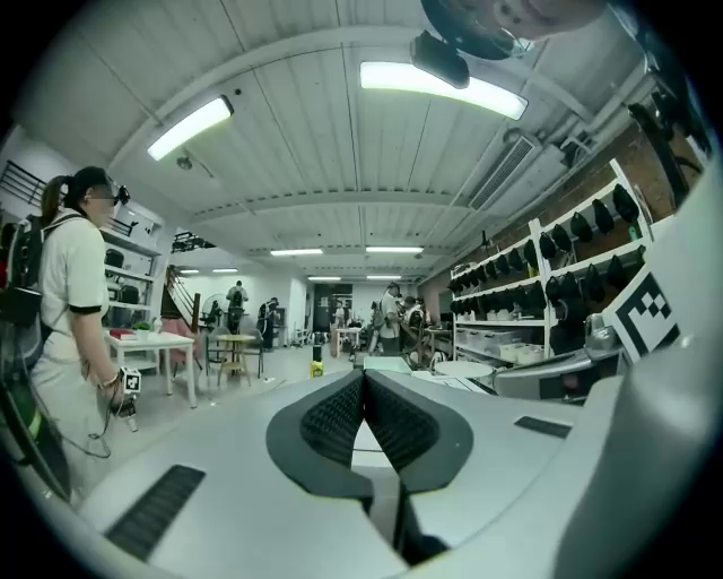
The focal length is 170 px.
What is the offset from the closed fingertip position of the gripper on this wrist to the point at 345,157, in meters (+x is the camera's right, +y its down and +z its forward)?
(-0.237, -1.725, 1.764)

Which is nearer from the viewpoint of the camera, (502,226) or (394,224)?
(502,226)

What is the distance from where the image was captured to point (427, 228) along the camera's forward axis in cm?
361.9

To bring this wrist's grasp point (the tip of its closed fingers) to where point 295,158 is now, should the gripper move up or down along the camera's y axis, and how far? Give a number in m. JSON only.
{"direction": "up", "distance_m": 1.733}

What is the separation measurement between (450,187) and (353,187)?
60.05 inches

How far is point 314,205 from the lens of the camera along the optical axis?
2498mm

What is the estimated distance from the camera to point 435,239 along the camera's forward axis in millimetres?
4118

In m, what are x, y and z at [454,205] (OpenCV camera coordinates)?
(1.474, -1.333, 2.400)

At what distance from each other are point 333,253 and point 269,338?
10.698 ft

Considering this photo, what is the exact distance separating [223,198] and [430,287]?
5.755 metres

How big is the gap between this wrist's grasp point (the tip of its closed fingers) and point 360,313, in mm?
5429

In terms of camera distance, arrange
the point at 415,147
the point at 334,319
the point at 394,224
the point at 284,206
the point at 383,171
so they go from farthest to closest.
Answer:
the point at 334,319 > the point at 394,224 > the point at 284,206 > the point at 383,171 > the point at 415,147

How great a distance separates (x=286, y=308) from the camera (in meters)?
4.996

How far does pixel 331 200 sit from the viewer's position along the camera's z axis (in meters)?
2.470

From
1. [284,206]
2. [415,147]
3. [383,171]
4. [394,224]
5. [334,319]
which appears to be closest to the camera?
[415,147]

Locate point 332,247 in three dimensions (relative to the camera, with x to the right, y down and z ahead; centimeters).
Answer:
(-85.4, -115.4, 469.5)

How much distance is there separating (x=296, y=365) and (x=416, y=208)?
13.669 ft

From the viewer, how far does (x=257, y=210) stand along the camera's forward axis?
252.8cm

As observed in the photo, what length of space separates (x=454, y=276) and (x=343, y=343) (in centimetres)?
395.3

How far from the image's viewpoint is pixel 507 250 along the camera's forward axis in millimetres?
1800

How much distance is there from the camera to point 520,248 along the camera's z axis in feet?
5.205

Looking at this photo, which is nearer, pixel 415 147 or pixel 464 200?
pixel 415 147

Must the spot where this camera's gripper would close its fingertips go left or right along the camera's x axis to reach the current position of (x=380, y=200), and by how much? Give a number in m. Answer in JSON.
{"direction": "right", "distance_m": 0.254}

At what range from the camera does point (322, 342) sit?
5823 mm

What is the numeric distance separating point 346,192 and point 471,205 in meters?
2.017

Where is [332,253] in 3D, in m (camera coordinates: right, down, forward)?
(-0.851, -0.959, 4.697)

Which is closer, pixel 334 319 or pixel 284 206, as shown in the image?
pixel 284 206
